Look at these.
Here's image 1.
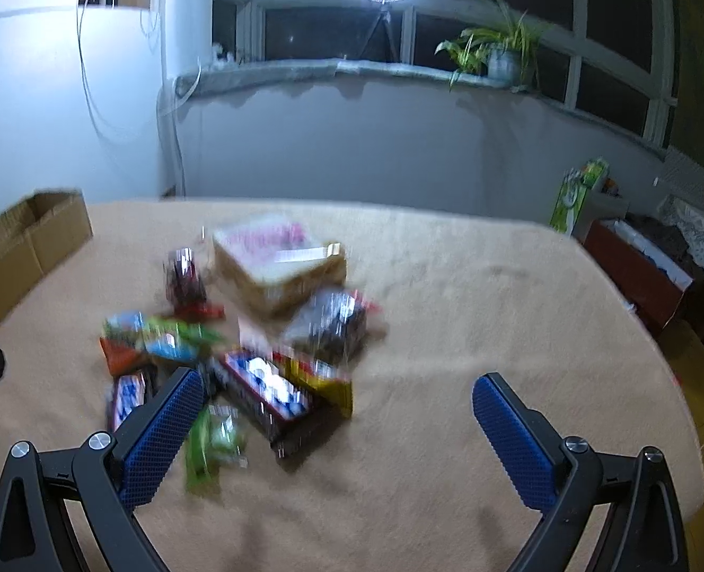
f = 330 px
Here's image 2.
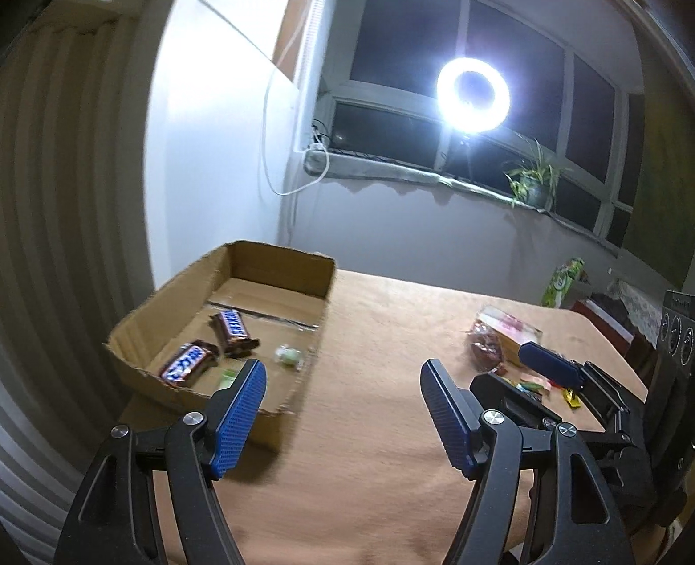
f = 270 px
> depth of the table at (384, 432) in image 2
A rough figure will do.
Roughly 210 millimetres.
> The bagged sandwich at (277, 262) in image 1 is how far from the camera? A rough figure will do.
Roughly 246 millimetres.
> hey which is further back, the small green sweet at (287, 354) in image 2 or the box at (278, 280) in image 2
The box.
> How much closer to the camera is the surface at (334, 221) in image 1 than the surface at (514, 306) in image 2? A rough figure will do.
112 millimetres.
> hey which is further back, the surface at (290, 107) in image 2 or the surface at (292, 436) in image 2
The surface at (290, 107) in image 2.
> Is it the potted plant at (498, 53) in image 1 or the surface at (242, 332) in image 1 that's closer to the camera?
The surface at (242, 332) in image 1.
